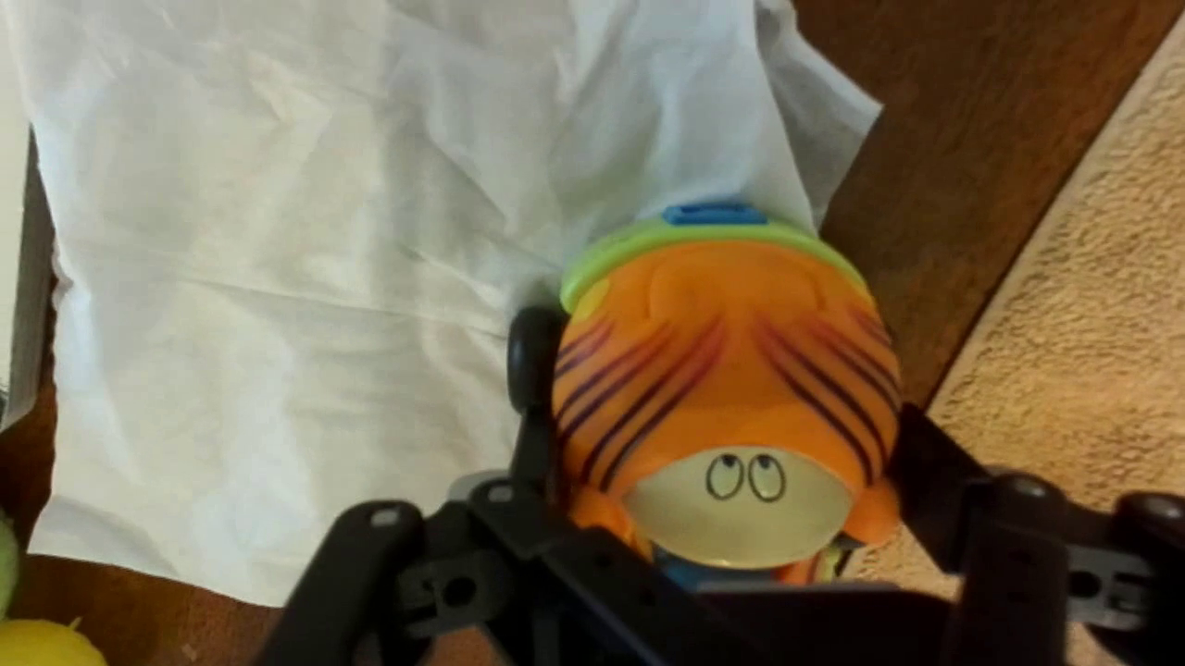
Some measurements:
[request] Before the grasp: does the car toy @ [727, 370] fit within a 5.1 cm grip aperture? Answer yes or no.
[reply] No
